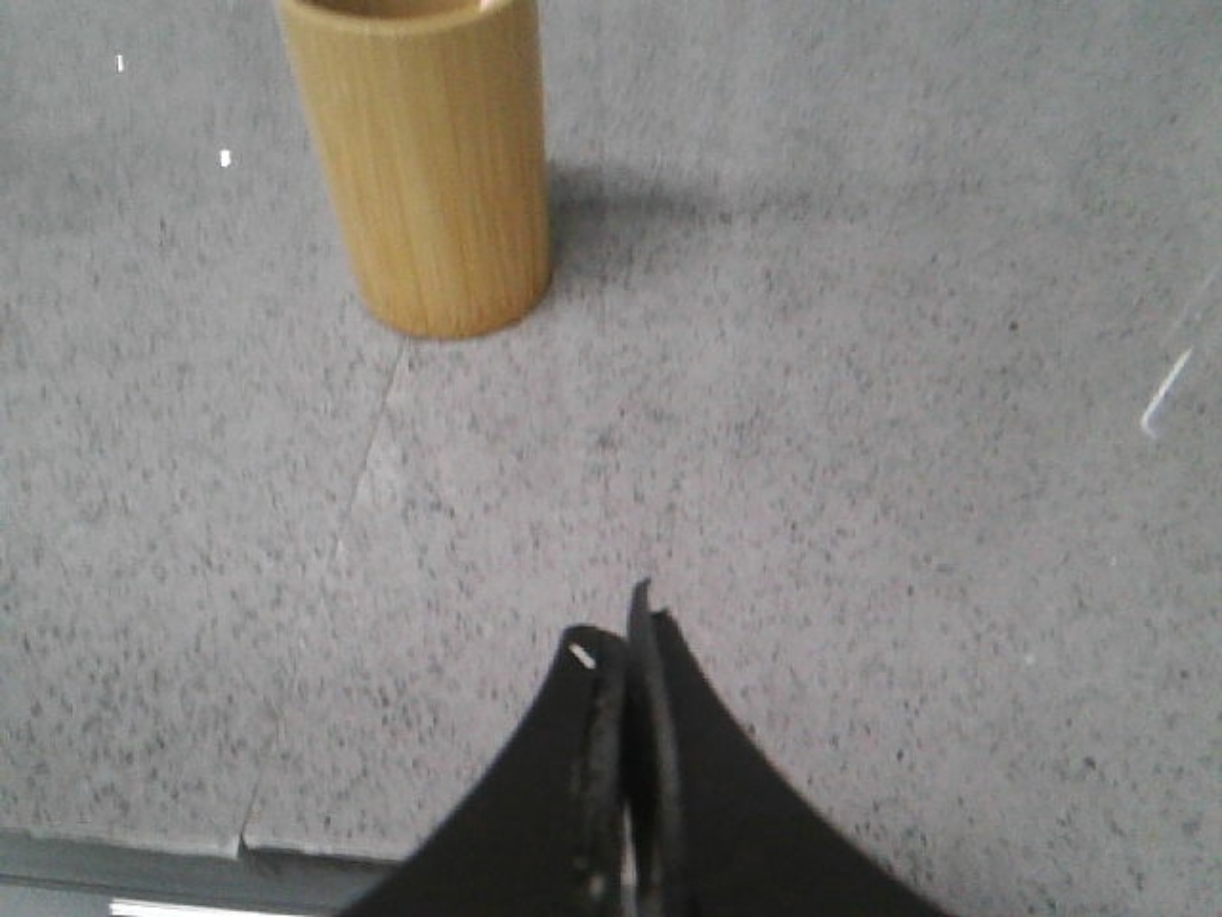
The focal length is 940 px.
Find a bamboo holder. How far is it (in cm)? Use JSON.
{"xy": [422, 90], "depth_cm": 28.0}
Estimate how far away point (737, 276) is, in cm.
38.8
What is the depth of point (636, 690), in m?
0.095
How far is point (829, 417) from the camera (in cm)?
34.3
